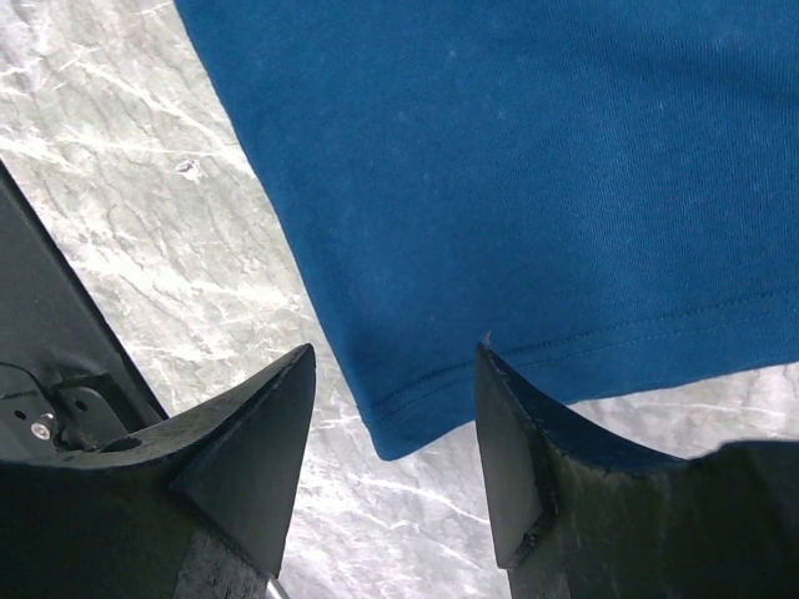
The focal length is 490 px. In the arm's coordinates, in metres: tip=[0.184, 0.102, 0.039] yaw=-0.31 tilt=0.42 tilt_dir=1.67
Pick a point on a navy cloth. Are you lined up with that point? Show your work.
Navy cloth: at (562, 177)
Going straight down, the gripper lands at: (410, 309)
Gap right in the picture ≈ 0.045 m
Gap up in the picture ≈ 0.049 m
Picture right, in the arm's axes = (cos(yaw), sin(yaw)) = (cos(-0.31), sin(-0.31)) = (0.952, -0.305)
Picture up, in the arm's axes = (-sin(yaw), cos(yaw)) = (0.305, 0.952)
Move = gap right × picture right + gap up × picture up = 0.045 × (0.952, -0.305) + 0.049 × (0.305, 0.952) = (0.058, 0.033) m
Target = tip + move = (0.184, 0.102) + (0.058, 0.033) = (0.242, 0.135) m
Distance to move = √(0.058² + 0.033²) = 0.067 m
Lined up (within 0.02 m)? 0.067 ≥ 0.02, so no
